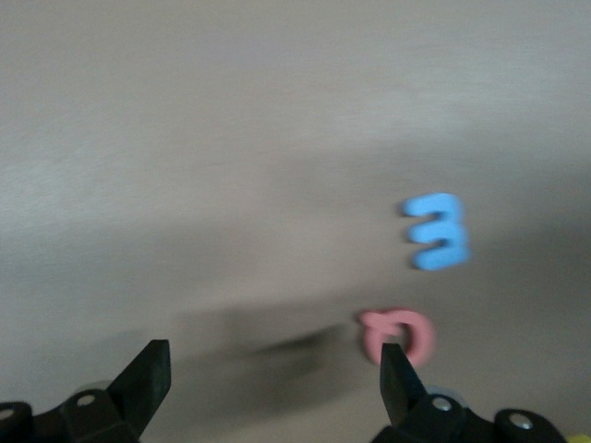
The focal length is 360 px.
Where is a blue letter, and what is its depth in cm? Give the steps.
Pixel: (446, 231)
Opposite edges: (430, 194), (444, 267)
Span in pixels = √((444 - 430)² + (267 - 194)²) = 74 px
True span ≈ 3.7 cm
Distance from the camera = focal length · true span / span in pixels = 360 · 3.7 / 74 = 18.0 cm
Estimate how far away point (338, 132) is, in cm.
17.3
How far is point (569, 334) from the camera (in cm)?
19.6
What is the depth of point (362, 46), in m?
0.169
